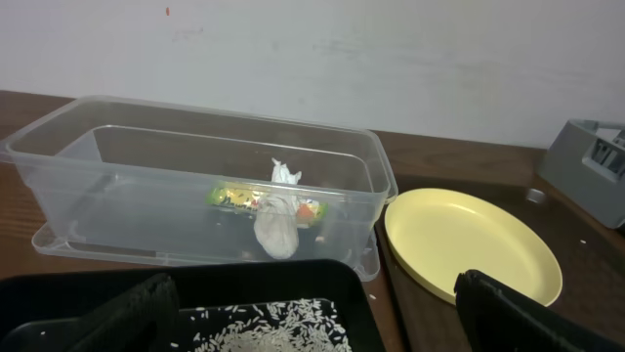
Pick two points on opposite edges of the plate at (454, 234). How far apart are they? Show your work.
Physical span ≈ 17.5 cm
Edges: (391, 245), (548, 248)
Apparent span = √((548 − 391)² + (248 − 245)²) = 157 px
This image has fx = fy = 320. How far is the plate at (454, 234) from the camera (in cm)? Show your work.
Depth = focal length × physical span / apparent span = 320 × 17.5 / 157 = 35.7 cm
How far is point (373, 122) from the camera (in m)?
0.62
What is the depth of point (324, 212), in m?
0.27
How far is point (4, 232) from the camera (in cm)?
30.1
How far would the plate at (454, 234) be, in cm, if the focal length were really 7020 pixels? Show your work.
Depth = focal length × physical span / apparent span = 7020 × 17.5 / 157 = 782.5 cm
